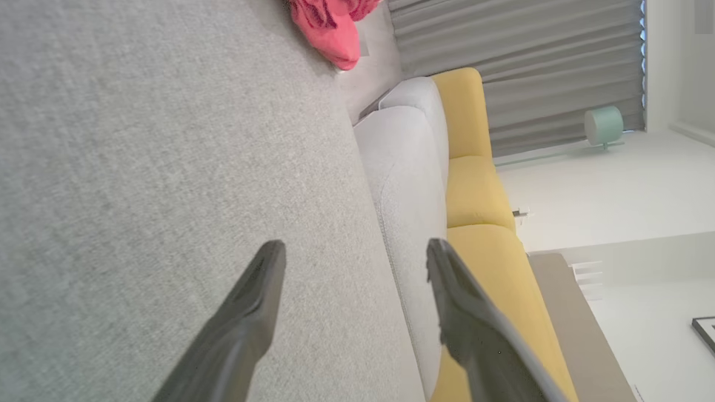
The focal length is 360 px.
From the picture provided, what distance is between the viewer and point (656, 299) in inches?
68.06

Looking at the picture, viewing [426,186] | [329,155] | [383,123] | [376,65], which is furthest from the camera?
[376,65]

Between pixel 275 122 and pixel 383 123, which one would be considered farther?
pixel 383 123

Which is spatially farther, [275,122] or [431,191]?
[431,191]

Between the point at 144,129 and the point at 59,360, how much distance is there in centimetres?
8.3

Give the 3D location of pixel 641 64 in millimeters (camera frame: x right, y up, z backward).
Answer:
(2533, 1220, -3224)

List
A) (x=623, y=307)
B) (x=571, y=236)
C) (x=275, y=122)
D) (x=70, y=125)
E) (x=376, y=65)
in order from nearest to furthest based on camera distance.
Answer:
(x=70, y=125)
(x=275, y=122)
(x=623, y=307)
(x=571, y=236)
(x=376, y=65)

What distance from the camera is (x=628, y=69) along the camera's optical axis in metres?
3.252

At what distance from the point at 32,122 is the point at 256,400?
141mm

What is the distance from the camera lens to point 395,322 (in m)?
0.402

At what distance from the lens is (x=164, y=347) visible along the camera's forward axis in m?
0.128

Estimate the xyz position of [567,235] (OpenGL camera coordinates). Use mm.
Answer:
(1184, -197, -2014)

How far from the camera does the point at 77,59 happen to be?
0.118 meters

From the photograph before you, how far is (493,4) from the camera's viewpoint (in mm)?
3263

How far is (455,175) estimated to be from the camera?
7.943 ft

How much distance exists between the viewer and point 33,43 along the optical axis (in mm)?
107

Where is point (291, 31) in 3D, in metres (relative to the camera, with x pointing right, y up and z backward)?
(-0.051, 0.132, -0.288)

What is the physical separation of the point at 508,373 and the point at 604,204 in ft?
8.682

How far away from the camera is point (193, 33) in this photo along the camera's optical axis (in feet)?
0.573

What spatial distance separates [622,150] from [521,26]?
54.53 inches

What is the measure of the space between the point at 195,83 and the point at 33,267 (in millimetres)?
103

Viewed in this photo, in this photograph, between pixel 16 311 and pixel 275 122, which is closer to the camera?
pixel 16 311

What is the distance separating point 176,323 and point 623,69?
4.166 meters
